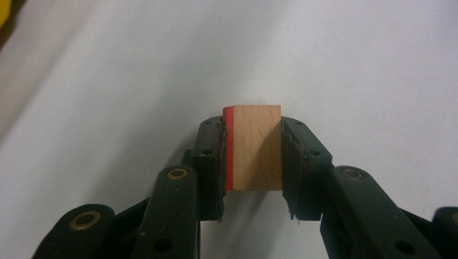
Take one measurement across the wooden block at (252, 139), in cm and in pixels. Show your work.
True span: about 3.2 cm
Edges: (251, 104), (254, 189)
Span in the image = sqrt((254 - 251)^2 + (189 - 104)^2) = 85 px
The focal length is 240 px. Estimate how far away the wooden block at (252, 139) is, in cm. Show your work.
Depth = focal length * true span / span in the image = 240 * 3.2 / 85 = 9.0 cm
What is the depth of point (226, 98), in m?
0.121
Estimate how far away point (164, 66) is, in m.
0.123
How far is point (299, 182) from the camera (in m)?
0.068
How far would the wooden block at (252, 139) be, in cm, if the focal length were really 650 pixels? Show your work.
Depth = focal length * true span / span in the image = 650 * 3.2 / 85 = 24.5 cm
